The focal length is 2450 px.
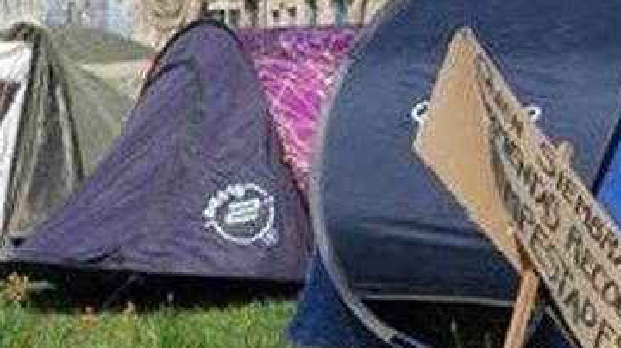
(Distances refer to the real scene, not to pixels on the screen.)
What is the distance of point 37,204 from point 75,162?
0.37m

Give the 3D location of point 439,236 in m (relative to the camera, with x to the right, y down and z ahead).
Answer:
(0.52, 0.25, 9.87)

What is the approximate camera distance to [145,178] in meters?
13.1

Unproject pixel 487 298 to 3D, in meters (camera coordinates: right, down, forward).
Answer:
(0.69, 0.49, 9.60)

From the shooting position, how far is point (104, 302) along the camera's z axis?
42.9 ft

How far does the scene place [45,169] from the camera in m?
15.4

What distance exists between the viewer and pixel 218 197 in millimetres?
12962

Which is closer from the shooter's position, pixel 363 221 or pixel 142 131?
pixel 363 221

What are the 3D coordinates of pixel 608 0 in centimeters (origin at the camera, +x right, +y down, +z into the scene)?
(121, -71, 998)

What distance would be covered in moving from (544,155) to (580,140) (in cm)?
289

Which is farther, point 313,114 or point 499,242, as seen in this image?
point 313,114

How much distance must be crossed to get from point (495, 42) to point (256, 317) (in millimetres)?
2174

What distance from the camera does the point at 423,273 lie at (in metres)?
9.89

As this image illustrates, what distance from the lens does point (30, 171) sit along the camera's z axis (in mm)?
15337

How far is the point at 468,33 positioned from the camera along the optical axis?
652cm

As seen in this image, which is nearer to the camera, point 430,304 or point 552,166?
point 552,166

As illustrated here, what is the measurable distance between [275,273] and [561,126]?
11.7 ft

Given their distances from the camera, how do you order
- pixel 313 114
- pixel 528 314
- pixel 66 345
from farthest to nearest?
pixel 313 114, pixel 66 345, pixel 528 314

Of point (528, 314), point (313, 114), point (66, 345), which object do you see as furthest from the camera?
point (313, 114)

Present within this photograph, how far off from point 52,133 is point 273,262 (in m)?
3.17

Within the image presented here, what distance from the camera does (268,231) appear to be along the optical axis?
12844 mm

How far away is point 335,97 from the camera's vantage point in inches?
425

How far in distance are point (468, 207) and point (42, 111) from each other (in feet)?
30.4
